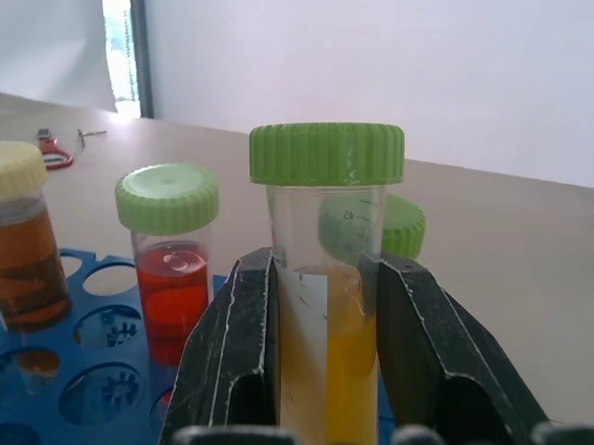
<question>The surface at (317,379) — depth?
(A) 316 mm
(B) 45 mm
(C) 86 mm
(D) 165 mm</question>
<answer>(C)</answer>
<question>Is the camera closer to the surface at (7,369) than to the green-capped yellow tube at (326,288)?
(A) Yes
(B) No</question>
<answer>(B)</answer>
<question>Identify whichever of the surface at (39,272) and the surface at (311,126) lies farther from the camera.
(A) the surface at (39,272)
(B) the surface at (311,126)</question>
<answer>(A)</answer>
<question>Tell me the distance from the viewpoint to the surface at (424,276).
(A) 79 mm
(B) 43 mm</question>
<answer>(A)</answer>
<question>How far does the surface at (304,364) lie from the point of view of this shot?
(A) 21 mm
(B) 43 mm
(C) 86 mm</question>
<answer>(C)</answer>
<question>i need the depth for the surface at (336,396)
(A) 280 mm
(B) 88 mm
(C) 157 mm
(D) 499 mm</question>
<answer>(B)</answer>
